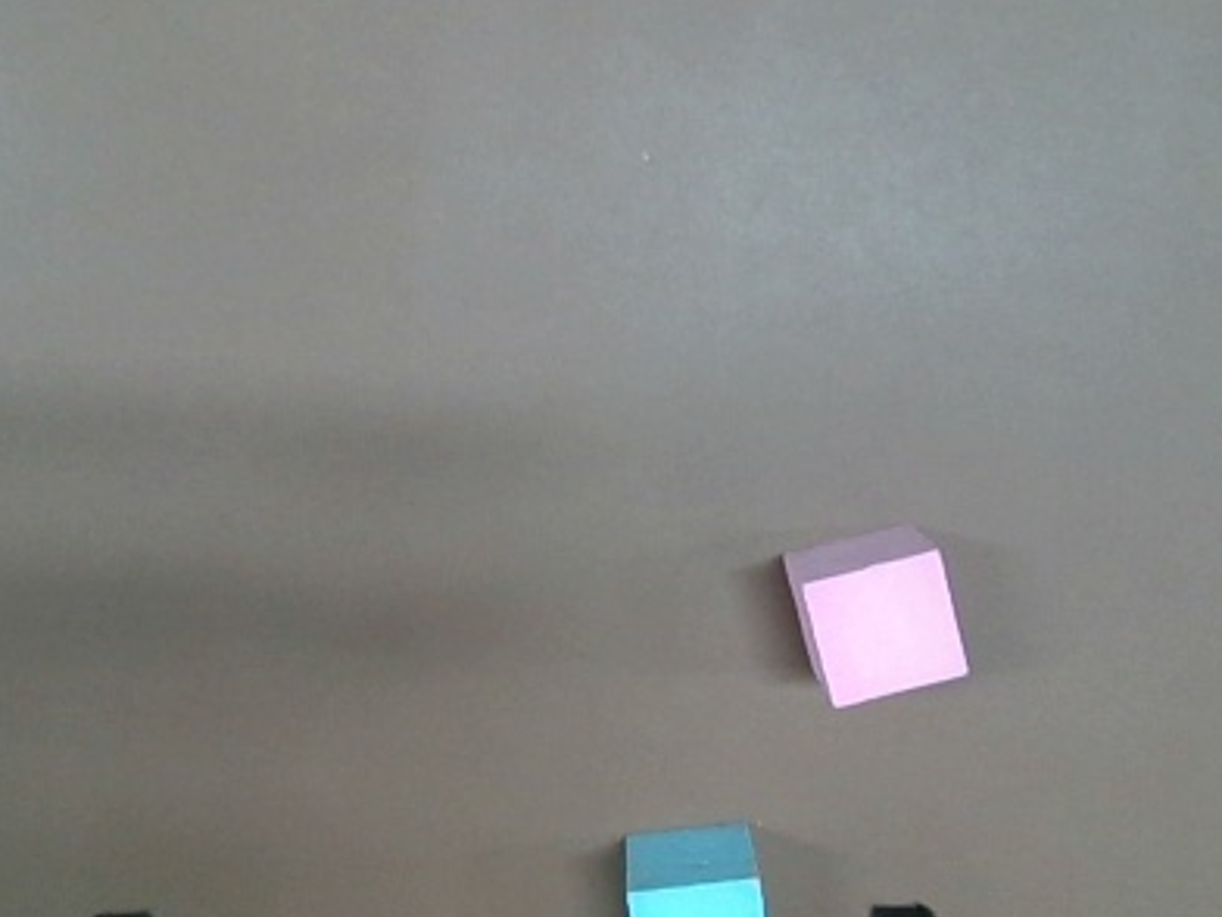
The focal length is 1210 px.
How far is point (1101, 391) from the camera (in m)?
0.567
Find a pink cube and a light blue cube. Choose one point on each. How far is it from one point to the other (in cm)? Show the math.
Pink cube: at (877, 606), depth ≈ 52.7 cm
Light blue cube: at (690, 878), depth ≈ 56.3 cm
Offset in the image plane ≈ 15.2 cm
Depth offset = 56.3 − 52.7 = 3.6 cm
Straight-line distance = √(offset in the image plane² + depth offset²) = √(15.2² + 3.6²) = 15.6 cm
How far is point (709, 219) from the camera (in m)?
0.556
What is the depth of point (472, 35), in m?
0.543
